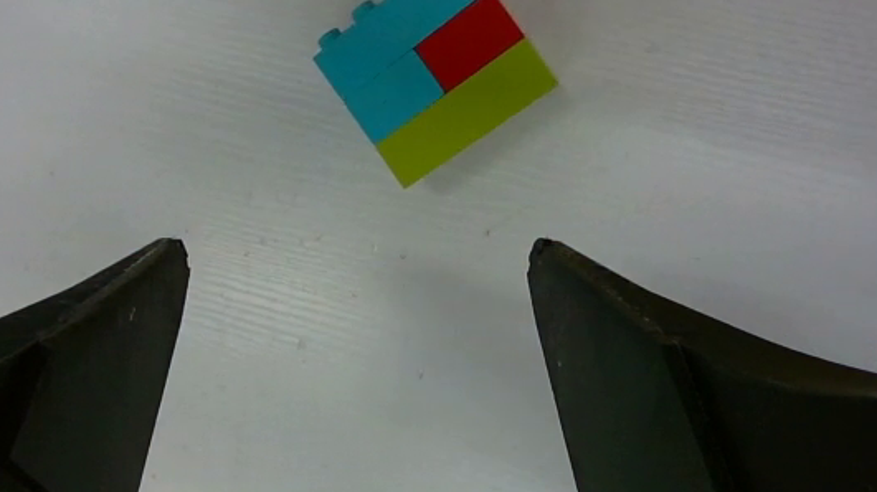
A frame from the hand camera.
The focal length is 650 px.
To grasp the red brick seen at (483, 32), the gripper must open about 0.019 m.
If the lime green brick seen at (516, 78) and the red brick seen at (483, 32) were placed side by side, the bigger would be the lime green brick.
To fit around the lime green brick seen at (516, 78), the fingers should spread 0.018 m.
The distance from the camera to the teal lego seen at (387, 28) is 0.223 m.
